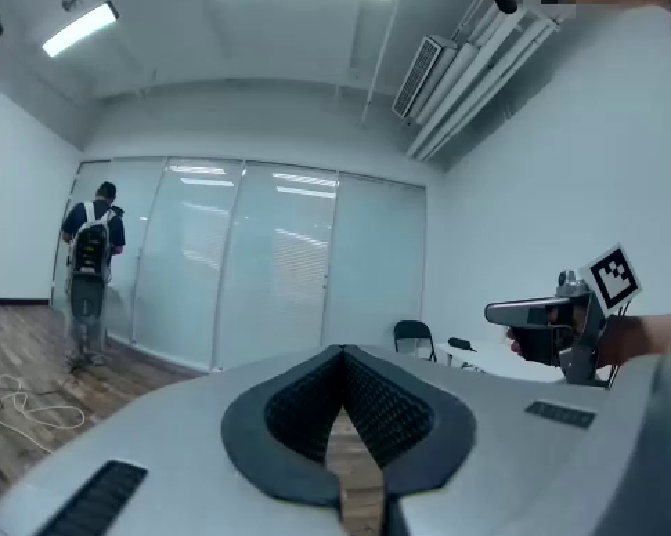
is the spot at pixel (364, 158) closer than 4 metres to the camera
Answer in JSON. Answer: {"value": true}
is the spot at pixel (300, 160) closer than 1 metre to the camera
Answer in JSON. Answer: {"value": false}
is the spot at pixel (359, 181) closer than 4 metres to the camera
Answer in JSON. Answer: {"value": true}
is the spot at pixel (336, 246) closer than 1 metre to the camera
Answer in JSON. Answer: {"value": false}
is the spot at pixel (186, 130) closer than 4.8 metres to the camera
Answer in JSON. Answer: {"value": true}
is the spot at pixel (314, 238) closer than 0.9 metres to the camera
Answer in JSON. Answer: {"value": false}
